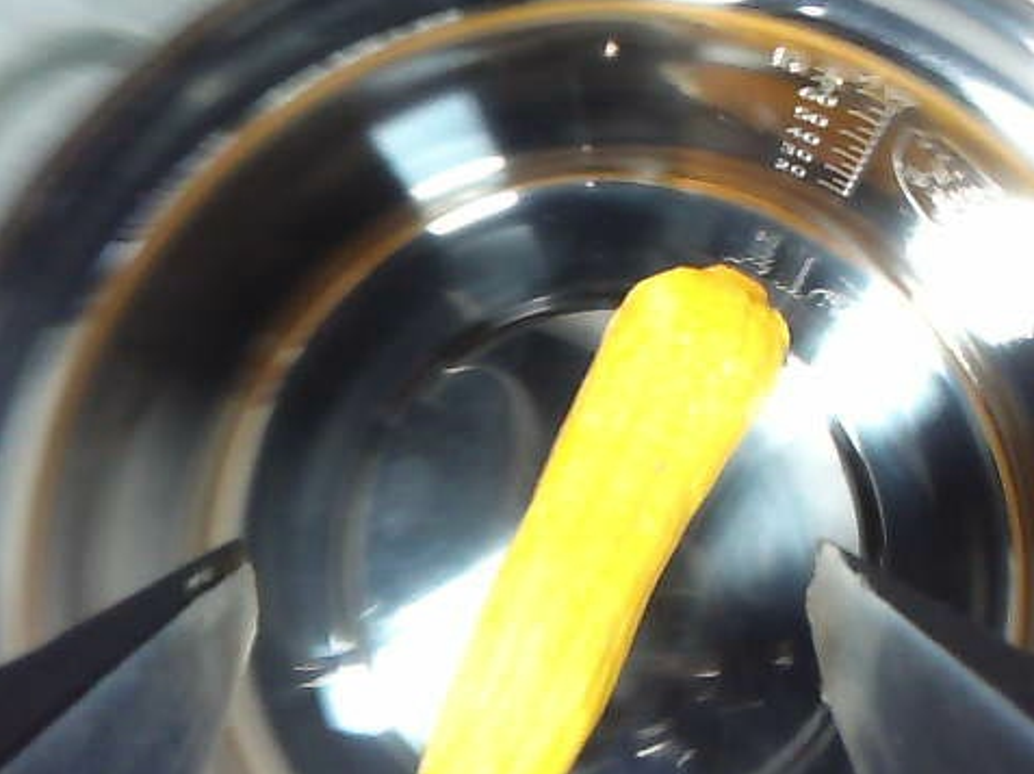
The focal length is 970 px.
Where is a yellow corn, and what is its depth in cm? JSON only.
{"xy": [608, 543], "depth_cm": 20.0}
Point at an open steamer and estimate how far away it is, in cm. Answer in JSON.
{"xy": [85, 404], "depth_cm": 18.9}
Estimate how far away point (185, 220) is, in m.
0.20
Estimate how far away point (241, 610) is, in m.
0.12
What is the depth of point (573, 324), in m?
0.25
